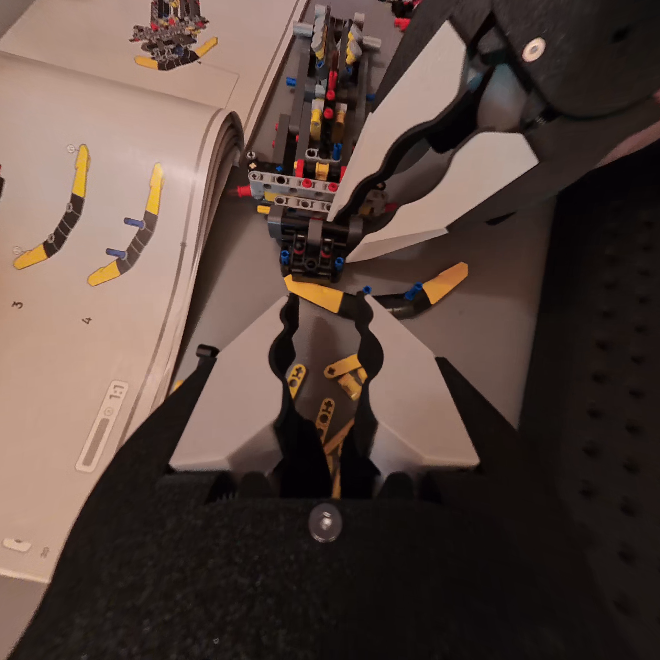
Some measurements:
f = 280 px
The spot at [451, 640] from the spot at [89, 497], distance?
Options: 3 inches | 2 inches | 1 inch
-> 3 inches
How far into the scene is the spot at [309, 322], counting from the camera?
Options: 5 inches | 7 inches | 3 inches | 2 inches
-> 7 inches
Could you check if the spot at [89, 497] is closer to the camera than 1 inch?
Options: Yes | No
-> No
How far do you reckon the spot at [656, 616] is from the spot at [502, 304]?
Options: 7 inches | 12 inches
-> 7 inches
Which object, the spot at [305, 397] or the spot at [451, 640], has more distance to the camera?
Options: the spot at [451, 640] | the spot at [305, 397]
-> the spot at [305, 397]
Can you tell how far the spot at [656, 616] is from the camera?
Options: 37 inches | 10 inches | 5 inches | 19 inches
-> 5 inches
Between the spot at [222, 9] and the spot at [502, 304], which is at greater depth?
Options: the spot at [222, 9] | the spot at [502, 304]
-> the spot at [222, 9]
